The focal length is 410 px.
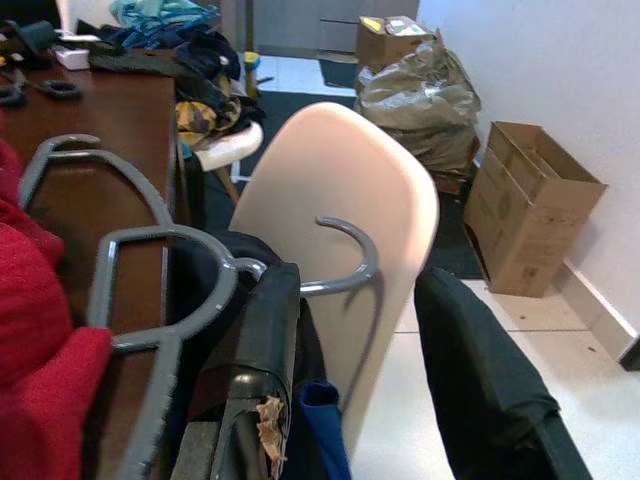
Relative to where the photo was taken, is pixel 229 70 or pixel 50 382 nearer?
pixel 50 382

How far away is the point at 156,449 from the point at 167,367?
0.031 m

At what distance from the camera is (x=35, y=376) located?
133 mm

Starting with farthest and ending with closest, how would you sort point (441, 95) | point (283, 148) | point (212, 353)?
1. point (441, 95)
2. point (283, 148)
3. point (212, 353)

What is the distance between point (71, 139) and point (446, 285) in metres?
0.327

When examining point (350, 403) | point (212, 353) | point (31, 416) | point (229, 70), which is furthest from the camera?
point (229, 70)

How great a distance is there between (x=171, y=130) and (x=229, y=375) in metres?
0.352

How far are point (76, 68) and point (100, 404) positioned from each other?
1.565 ft

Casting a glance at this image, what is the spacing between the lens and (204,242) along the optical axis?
8.98 inches

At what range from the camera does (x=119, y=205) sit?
0.848ft

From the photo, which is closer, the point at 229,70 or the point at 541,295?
the point at 229,70

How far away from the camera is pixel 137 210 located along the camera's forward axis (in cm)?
25.6

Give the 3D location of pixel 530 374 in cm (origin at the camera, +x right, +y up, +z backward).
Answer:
(3.5, -2.4, -6.8)

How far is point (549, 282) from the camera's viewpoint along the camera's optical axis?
4.167ft

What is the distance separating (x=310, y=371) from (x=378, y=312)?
0.067m

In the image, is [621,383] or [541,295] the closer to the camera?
[621,383]

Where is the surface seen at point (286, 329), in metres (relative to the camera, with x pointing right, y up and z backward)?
(-0.006, -0.018, -0.077)

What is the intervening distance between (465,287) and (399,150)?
0.739 feet

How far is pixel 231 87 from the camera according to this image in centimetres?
111.9

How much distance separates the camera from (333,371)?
27.8 centimetres

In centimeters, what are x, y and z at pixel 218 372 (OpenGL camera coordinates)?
(-1.6, -2.3, -6.7)

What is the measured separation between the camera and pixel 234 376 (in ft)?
0.213

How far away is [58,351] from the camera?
147 millimetres
